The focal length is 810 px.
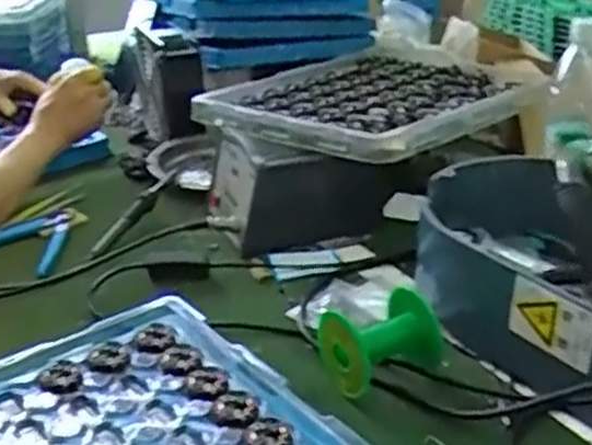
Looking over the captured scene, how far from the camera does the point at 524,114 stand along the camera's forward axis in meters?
0.970

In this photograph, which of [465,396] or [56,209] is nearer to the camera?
[465,396]

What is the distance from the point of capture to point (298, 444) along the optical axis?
533 mm

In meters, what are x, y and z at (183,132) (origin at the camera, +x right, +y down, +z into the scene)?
(-0.149, -0.120, 1.072)

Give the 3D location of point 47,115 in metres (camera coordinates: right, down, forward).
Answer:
(-0.292, -0.126, 0.957)

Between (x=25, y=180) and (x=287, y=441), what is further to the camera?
(x=25, y=180)

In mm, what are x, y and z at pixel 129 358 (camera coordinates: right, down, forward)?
(-129, 105, 628)

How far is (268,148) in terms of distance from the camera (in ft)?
2.662

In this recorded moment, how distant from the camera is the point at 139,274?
780 mm

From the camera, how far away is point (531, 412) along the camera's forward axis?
0.580 metres

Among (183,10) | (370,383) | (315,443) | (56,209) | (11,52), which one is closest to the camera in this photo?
(315,443)

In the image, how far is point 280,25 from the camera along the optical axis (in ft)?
3.727

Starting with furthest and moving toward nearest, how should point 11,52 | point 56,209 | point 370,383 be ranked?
point 11,52, point 56,209, point 370,383

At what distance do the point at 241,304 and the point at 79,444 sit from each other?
0.789 feet

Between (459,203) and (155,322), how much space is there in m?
0.300

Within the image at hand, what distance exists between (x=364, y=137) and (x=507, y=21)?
77.4 centimetres

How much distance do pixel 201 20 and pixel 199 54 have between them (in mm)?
74

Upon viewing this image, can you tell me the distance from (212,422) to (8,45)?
101.3 centimetres

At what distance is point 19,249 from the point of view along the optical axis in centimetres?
88.6

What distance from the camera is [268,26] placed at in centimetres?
113.4

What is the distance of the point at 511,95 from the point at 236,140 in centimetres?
33.4

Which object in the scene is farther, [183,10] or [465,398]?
[183,10]

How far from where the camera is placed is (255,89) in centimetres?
97.2
